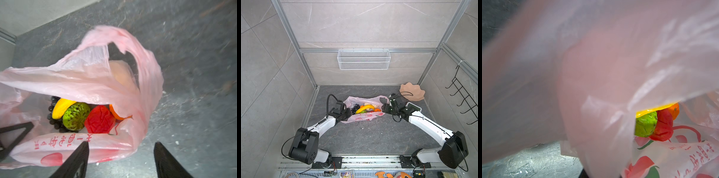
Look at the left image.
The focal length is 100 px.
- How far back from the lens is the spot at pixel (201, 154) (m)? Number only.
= 0.19
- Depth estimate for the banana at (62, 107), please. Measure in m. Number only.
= 0.25
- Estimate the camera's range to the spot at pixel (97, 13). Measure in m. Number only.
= 0.37
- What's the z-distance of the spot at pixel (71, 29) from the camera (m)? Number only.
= 0.41
